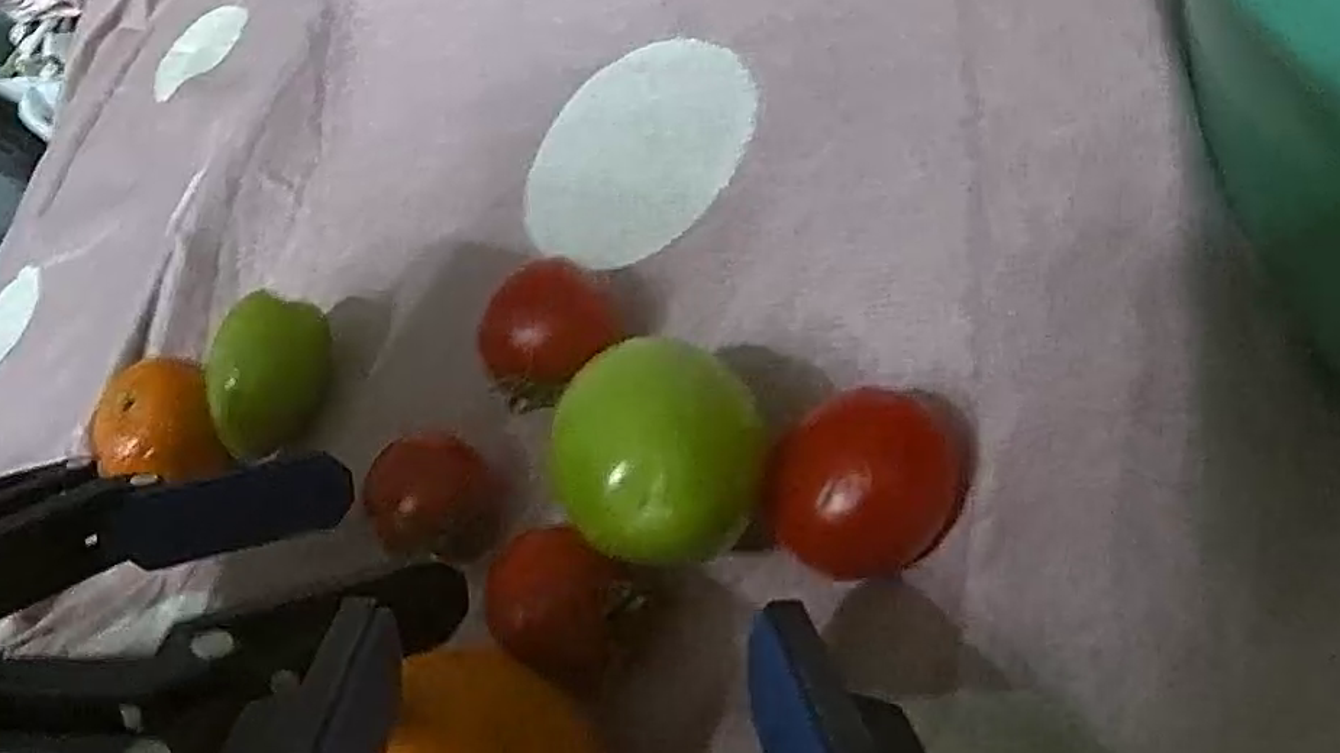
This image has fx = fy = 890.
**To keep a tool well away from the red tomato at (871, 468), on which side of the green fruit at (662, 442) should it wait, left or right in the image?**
Left

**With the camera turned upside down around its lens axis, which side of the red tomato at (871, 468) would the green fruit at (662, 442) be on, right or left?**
Right

